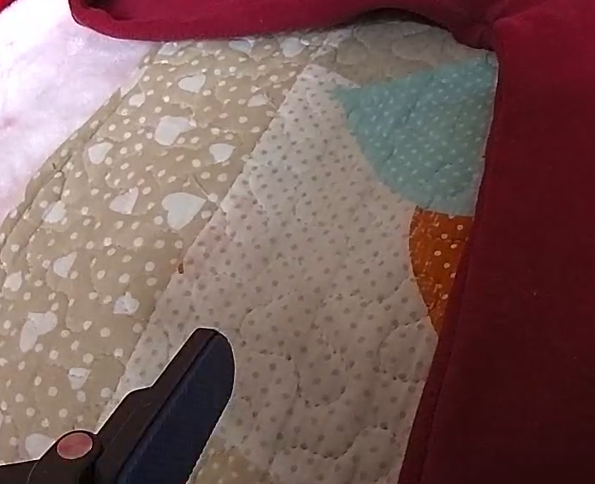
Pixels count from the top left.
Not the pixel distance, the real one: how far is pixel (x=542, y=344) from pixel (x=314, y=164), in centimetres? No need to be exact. 10 centimetres
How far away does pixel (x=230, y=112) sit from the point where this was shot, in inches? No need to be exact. 8 inches
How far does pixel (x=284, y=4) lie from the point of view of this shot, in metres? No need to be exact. 0.23 metres
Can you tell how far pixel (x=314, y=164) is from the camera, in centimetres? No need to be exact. 19 centimetres
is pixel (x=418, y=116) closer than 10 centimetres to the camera No
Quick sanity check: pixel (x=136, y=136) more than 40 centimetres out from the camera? No
